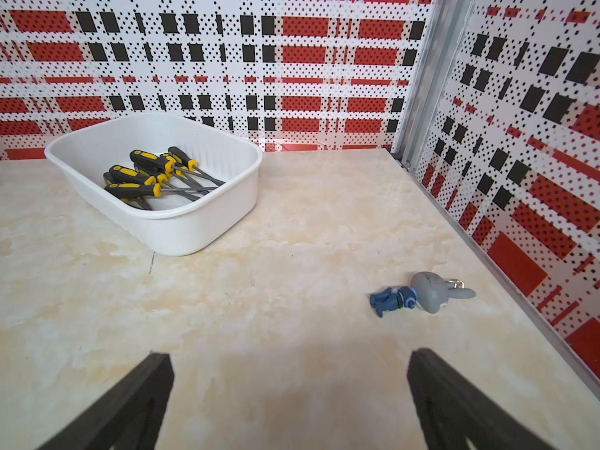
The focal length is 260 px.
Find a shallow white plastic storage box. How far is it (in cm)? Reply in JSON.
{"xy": [181, 225], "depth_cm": 24.3}
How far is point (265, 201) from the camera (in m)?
0.354
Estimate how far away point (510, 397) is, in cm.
18.3
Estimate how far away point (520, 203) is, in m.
0.302
